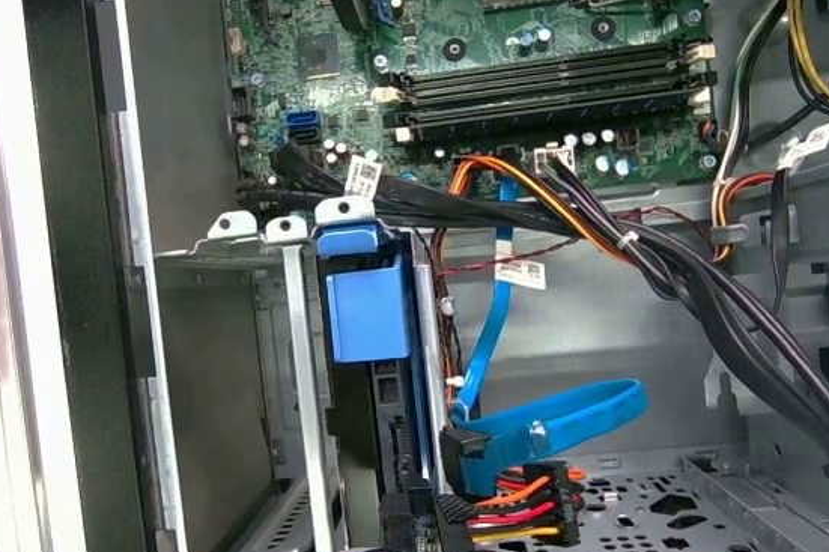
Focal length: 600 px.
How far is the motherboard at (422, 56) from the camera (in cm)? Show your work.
True size: about 24.1 cm
Opposite edges: (230, 56), (710, 56)
Size in pixels = 710 - 230 = 480 px
Depth = focal length * true size / size in pixels = 600 * 24.1 / 480 = 30.1 cm
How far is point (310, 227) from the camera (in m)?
0.176
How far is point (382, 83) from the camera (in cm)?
30.9
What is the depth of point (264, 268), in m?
0.333
